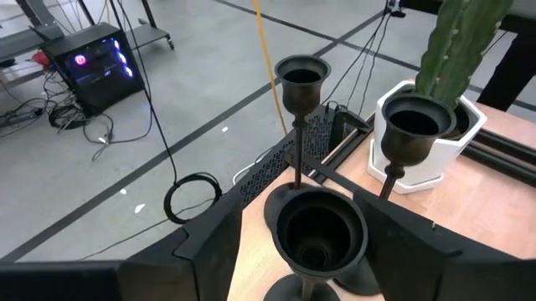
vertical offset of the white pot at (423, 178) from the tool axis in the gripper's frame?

down by 12.8 cm

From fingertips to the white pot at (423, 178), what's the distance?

39.5 cm

